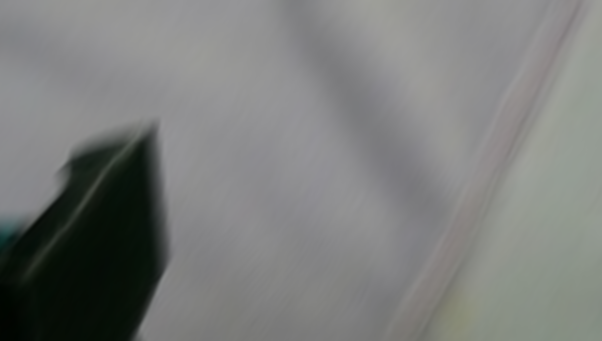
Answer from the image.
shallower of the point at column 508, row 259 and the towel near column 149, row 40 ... The point at column 508, row 259.
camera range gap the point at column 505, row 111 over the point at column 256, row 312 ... 0.03 m.
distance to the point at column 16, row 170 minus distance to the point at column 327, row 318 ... 0.04 m.
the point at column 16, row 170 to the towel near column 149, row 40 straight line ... 0.06 m.
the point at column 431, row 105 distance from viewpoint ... 0.18 m.
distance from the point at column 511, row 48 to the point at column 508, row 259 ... 0.07 m.
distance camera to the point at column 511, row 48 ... 0.19 m.
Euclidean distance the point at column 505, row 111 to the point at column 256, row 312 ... 0.09 m.
